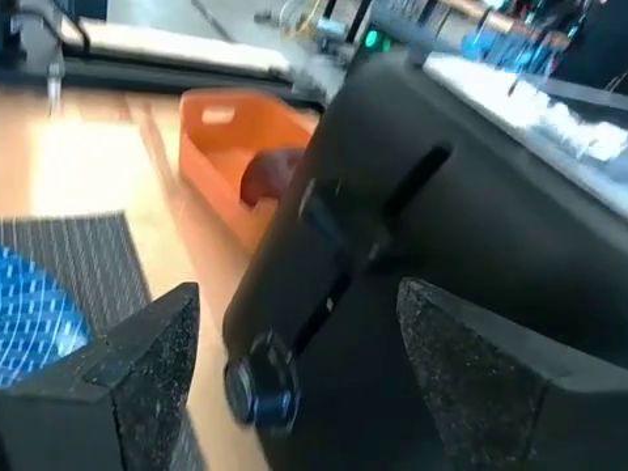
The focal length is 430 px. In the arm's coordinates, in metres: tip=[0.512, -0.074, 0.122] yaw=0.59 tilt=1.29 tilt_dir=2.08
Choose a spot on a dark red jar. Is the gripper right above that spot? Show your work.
Dark red jar: at (274, 175)
Spot straight below the gripper: below the image
Error right in the image ~ 0.019 m
Error up in the image ~ 0.168 m
Image right, in the arm's axes = (cos(yaw), sin(yaw)) = (cos(0.59), sin(0.59)) = (0.831, 0.556)
Image up, in the arm's axes = (-sin(yaw), cos(yaw)) = (-0.556, 0.831)
Move = error right * image right + error up * image up = 0.019 * (0.831, 0.556) + 0.168 * (-0.556, 0.831) = (-0.078, 0.150) m
New position = tip + move = (0.512, -0.074) + (-0.078, 0.150) = (0.434, 0.076) m
Length of the move = sqrt((-0.078)**2 + 0.150**2) = 0.169 m
Lined up (within 0.02 m)? 0.169 >= 0.02, so no
